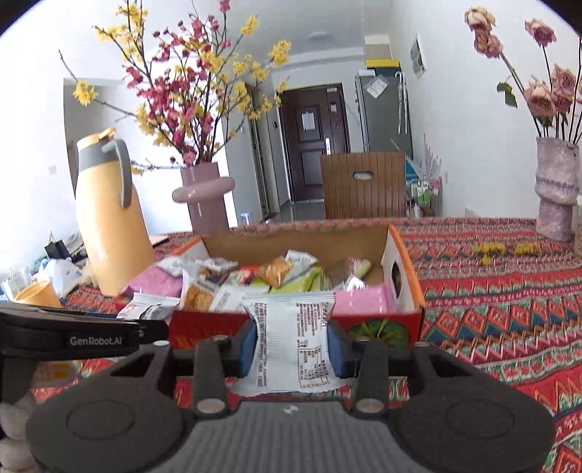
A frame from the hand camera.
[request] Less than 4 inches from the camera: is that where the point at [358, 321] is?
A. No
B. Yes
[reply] A. No
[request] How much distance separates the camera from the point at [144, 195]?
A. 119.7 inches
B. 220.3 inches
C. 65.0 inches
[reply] A. 119.7 inches
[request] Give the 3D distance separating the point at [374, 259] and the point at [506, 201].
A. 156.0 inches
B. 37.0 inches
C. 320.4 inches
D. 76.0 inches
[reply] B. 37.0 inches
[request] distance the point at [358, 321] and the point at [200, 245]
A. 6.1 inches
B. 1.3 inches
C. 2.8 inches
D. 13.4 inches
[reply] D. 13.4 inches
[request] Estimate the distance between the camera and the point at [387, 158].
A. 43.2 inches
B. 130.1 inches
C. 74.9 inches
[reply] A. 43.2 inches
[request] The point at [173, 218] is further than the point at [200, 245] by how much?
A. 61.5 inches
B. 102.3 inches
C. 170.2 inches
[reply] B. 102.3 inches
